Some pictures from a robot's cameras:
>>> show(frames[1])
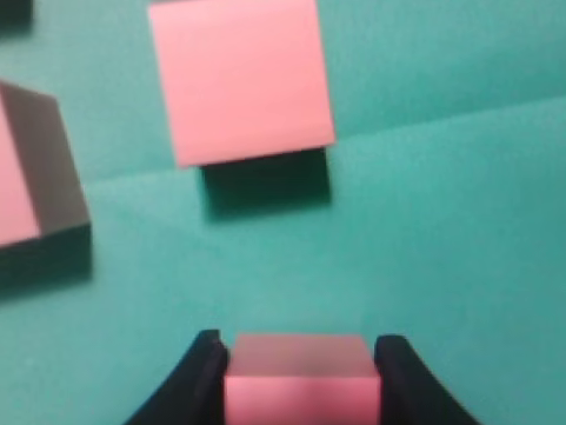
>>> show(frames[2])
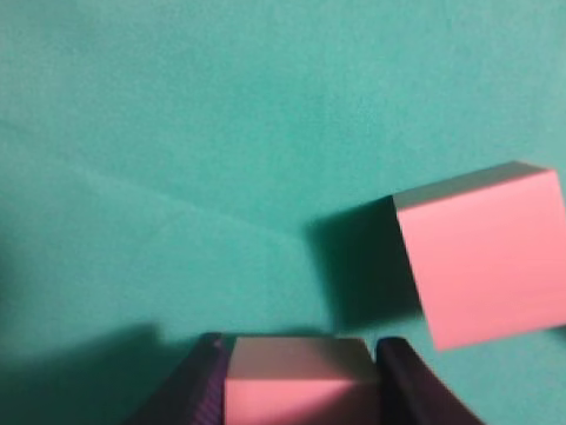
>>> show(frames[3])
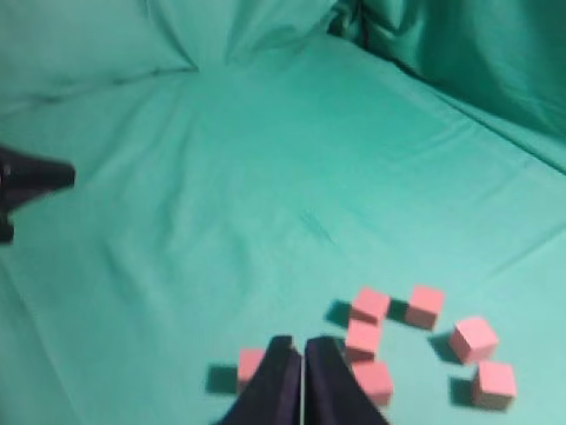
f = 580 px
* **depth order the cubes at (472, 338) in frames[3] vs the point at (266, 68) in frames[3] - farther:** The point at (266, 68) in frames[3]
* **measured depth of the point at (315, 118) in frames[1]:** 11 centimetres
